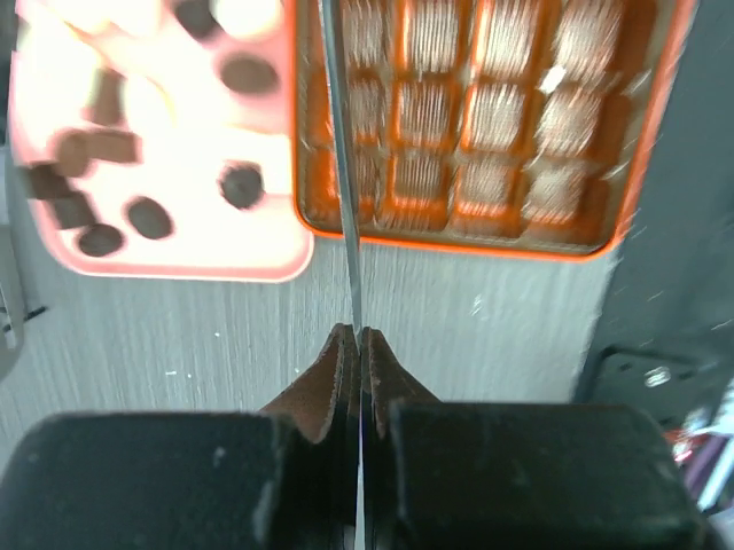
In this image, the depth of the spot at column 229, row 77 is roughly 11.4 inches.
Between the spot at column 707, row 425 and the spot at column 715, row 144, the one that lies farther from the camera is the spot at column 707, row 425.
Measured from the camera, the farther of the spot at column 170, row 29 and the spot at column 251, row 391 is the spot at column 251, row 391.
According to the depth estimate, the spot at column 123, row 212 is 13.5 inches from the camera.
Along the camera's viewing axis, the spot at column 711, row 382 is 12.5 inches out.
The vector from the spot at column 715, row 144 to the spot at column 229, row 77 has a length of 11.8 inches.
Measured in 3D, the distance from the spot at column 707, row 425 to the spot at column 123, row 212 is 18.4 inches.
